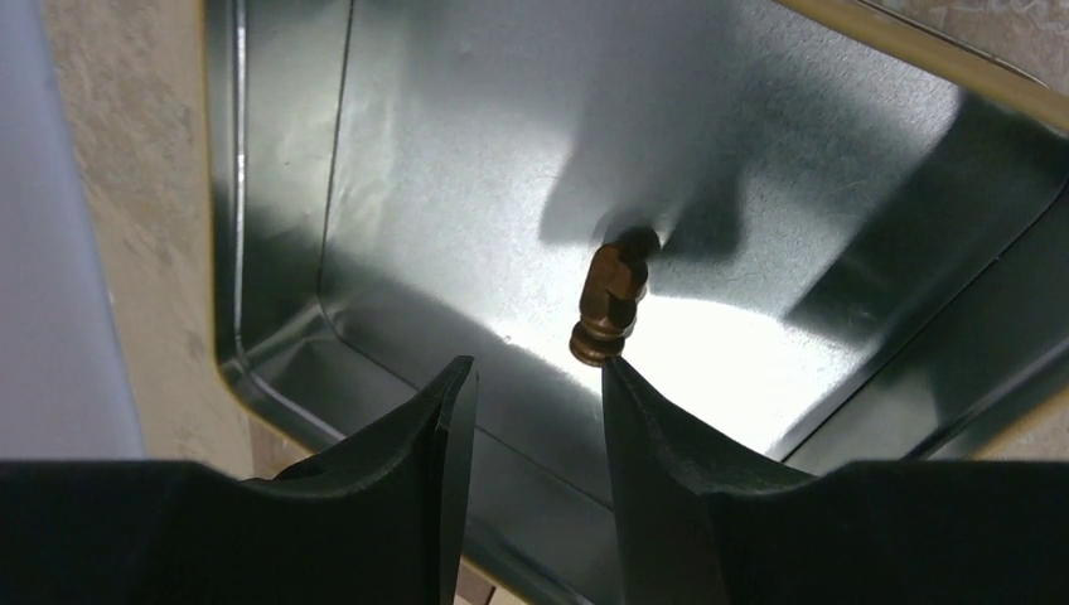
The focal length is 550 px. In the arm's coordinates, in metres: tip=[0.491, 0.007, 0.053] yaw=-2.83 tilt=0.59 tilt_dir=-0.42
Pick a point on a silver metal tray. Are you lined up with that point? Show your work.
Silver metal tray: at (454, 135)
Where the gripper would land: (570, 330)
Error right in the picture ~ -0.047 m
Error up in the picture ~ 0.050 m
Picture right, in the arm's axes = (cos(yaw), sin(yaw)) = (cos(-2.83), sin(-2.83)) = (-0.952, -0.307)
Picture up, in the arm's axes = (-sin(yaw), cos(yaw)) = (0.307, -0.952)
Move = error right * picture right + error up * picture up = -0.047 * (-0.952, -0.307) + 0.050 * (0.307, -0.952) = (0.060, -0.033) m
Goal = tip + move = (0.491, 0.007) + (0.060, -0.033) = (0.551, -0.026) m
Length of the move = sqrt(0.060**2 + (-0.033)**2) = 0.068 m
Lined up (within 0.02 m)? 0.068 >= 0.02, so no
